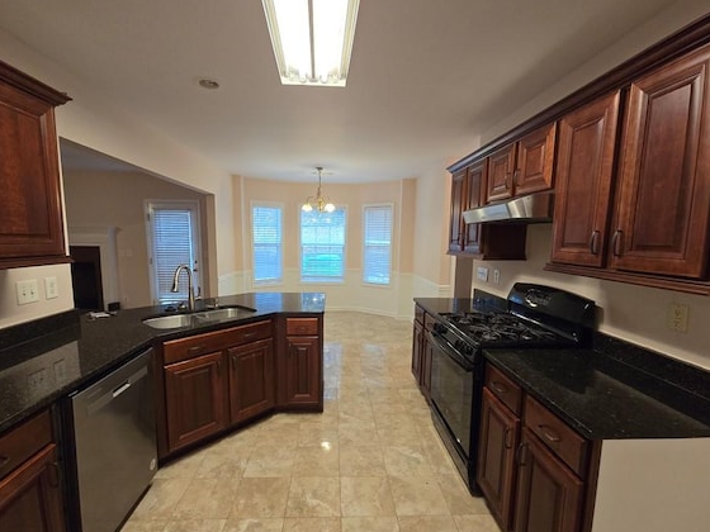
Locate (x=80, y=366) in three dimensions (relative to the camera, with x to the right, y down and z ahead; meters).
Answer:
(-1.25, 0.46, 1.41)

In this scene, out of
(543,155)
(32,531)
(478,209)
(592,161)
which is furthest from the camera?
(478,209)

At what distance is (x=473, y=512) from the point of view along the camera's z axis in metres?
1.82

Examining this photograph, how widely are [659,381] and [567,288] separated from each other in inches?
29.4

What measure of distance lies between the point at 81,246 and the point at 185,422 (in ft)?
15.0

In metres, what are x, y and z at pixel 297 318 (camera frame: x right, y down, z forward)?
(-0.48, 0.44, 2.65)

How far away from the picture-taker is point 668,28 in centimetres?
155

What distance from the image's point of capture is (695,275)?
1.16 m

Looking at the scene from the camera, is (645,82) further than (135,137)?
No

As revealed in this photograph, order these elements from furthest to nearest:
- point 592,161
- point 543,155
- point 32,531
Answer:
point 543,155
point 592,161
point 32,531

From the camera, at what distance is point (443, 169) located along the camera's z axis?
4566 mm

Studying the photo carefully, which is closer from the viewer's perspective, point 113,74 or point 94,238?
point 113,74

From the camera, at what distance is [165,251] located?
535 cm

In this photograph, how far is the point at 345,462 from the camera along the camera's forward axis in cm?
218

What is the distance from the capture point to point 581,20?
1.60m

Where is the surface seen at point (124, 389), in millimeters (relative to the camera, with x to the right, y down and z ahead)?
(-1182, 635, 1589)

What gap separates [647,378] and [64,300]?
125 inches

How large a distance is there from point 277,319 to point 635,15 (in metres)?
2.69

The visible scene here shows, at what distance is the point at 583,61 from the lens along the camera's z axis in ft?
6.43

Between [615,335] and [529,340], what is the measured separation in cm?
40

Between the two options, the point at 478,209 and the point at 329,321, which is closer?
the point at 478,209

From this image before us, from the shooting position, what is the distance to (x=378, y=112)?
2701 mm

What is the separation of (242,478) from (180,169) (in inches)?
127
